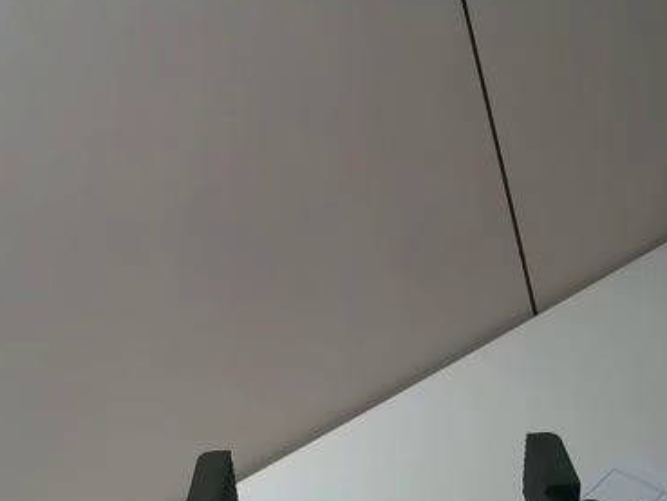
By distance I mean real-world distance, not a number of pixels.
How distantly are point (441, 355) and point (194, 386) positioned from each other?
20.2cm

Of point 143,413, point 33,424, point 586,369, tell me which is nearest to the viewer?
point 33,424

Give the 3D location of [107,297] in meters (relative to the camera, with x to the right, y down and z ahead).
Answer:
(-0.139, 0.029, 0.440)

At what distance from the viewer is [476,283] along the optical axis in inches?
22.63

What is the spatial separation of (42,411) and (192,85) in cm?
21.8

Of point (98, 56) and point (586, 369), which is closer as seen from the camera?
point (98, 56)

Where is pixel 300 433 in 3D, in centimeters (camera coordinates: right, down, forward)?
(-2.3, 13.1, 51.8)

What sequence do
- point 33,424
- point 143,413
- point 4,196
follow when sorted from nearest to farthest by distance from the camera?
point 4,196 < point 33,424 < point 143,413

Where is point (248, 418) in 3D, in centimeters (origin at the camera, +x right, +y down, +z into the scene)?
(-5.9, 11.6, 49.7)

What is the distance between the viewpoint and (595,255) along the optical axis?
63.4 centimetres

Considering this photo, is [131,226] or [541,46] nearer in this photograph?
[131,226]

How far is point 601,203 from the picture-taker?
2.059ft

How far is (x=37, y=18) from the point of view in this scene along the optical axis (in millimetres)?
397

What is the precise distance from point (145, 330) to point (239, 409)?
0.292 ft

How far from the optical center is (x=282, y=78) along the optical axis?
47.1cm

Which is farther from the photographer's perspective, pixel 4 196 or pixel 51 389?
pixel 51 389

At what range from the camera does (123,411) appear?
45.6 cm

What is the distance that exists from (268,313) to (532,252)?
9.46 inches

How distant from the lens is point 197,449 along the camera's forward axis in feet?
1.582

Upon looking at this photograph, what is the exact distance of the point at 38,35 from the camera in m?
0.399

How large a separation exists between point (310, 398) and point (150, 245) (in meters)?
0.163

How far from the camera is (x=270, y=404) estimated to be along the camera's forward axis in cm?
50.4

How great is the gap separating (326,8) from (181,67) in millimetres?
109
